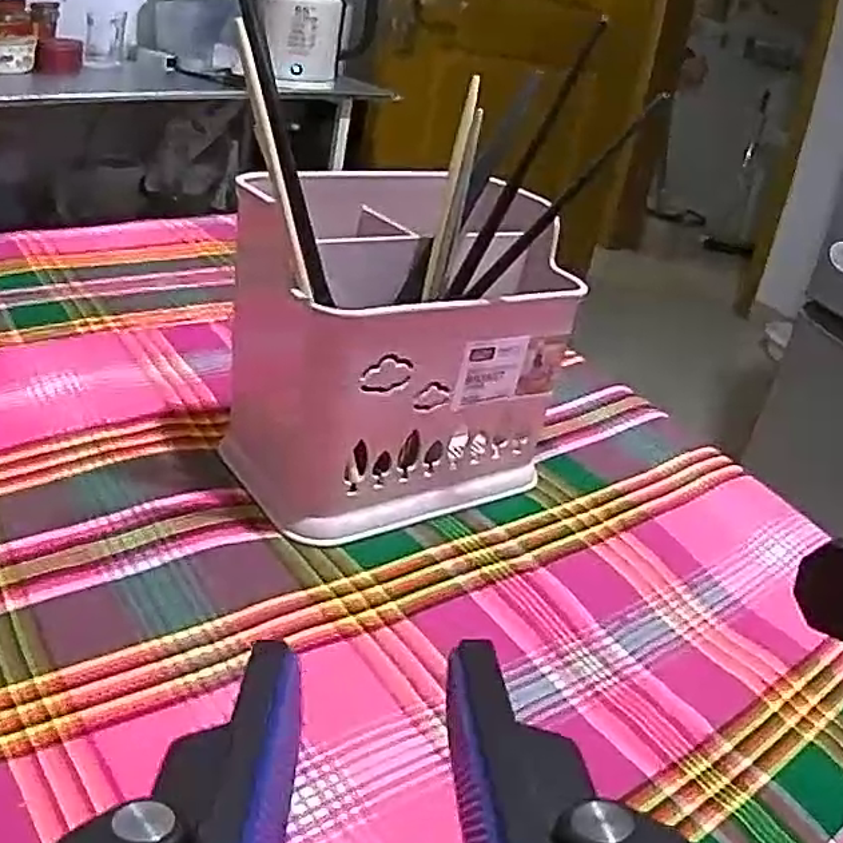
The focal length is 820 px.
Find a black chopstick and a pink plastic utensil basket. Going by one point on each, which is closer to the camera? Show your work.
Black chopstick: at (267, 70), depth ≈ 27.9 cm
Pink plastic utensil basket: at (372, 418), depth ≈ 34.4 cm
Depths: 27.9 < 34.4
Closer to the camera: black chopstick
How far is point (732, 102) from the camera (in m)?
3.555
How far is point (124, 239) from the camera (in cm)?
66.7
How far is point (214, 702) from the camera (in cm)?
27.9
